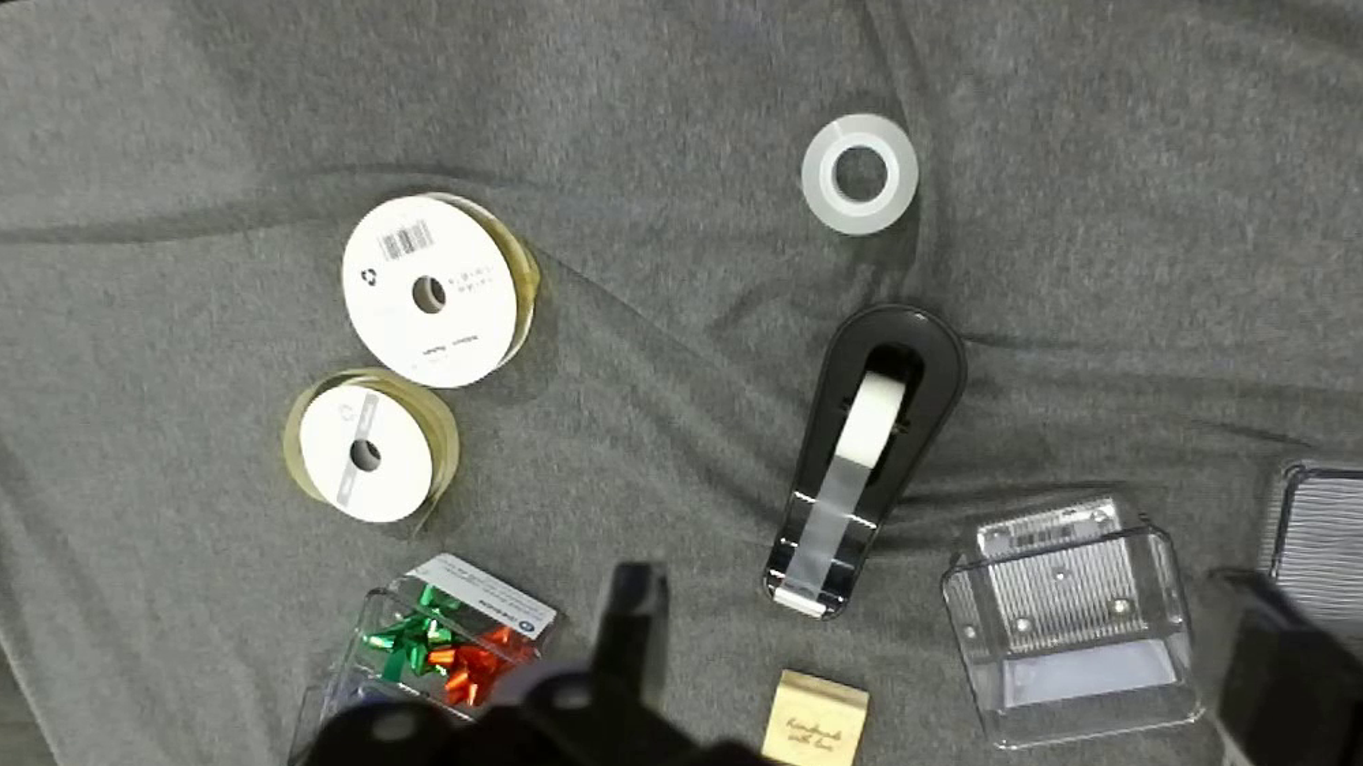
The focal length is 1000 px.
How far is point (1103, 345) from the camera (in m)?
0.48
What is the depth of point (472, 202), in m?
0.53
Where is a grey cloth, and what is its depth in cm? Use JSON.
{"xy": [646, 450], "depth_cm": 55.8}
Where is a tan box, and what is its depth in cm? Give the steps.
Location: (815, 725)
Opposite edges: (770, 713), (861, 737)
Apparent span = sqrt((861 - 770)**2 + (737 - 713)**2) = 94 px
Real span ~ 5.4 cm
Distance from the camera = focal length * real span / apparent span = 1000 * 5.4 / 94 = 57.4 cm
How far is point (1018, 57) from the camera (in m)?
0.45
